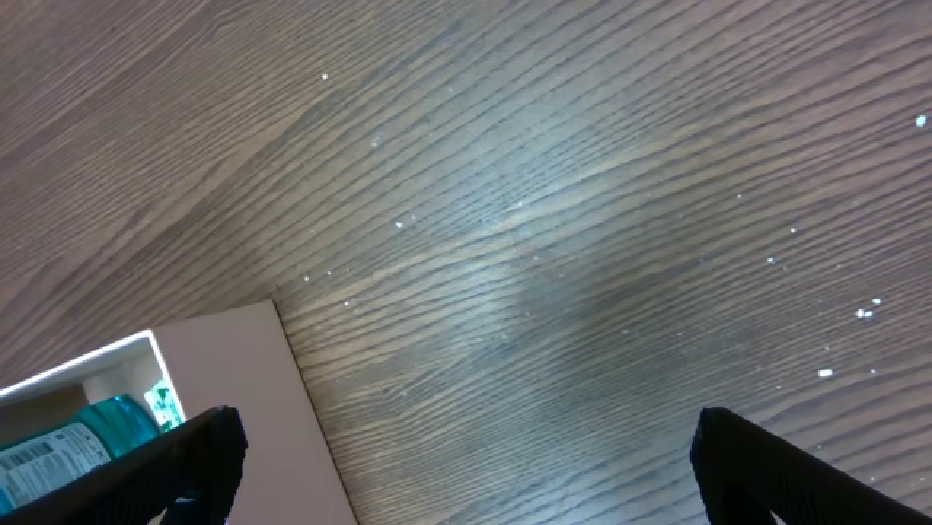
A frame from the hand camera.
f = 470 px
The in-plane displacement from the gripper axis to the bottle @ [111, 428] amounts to 25 cm left and 17 cm down.
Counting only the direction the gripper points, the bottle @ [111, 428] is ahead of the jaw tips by 18 cm.
